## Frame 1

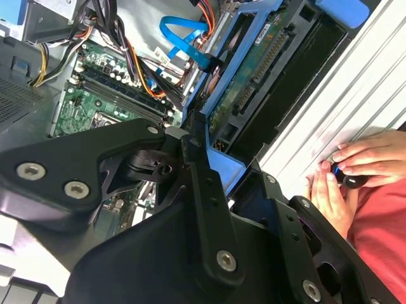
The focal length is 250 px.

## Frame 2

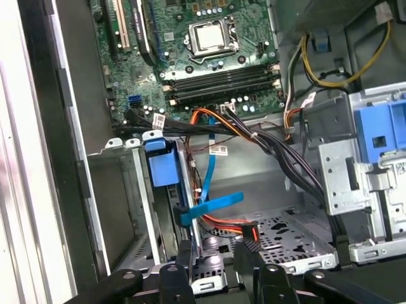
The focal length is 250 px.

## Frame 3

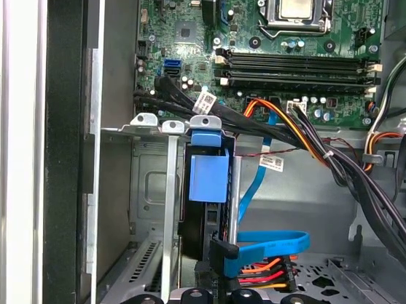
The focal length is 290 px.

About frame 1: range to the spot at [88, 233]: 7.0 centimeters
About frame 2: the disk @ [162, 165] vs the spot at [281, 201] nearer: The disk @ [162, 165]
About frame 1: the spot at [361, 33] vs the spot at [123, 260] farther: The spot at [361, 33]
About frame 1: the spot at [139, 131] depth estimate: 10.8 centimeters
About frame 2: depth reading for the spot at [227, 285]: 20.9 centimeters
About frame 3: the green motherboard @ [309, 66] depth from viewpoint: 29.2 centimeters
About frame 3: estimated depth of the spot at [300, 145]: 25.4 centimeters
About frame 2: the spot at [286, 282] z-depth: 9.9 centimeters
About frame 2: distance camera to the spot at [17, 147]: 37.8 centimeters
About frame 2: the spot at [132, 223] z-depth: 36.0 centimeters
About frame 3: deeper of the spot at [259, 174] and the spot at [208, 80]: The spot at [208, 80]
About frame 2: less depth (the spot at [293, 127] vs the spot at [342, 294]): The spot at [342, 294]
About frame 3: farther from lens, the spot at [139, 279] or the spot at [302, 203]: The spot at [302, 203]
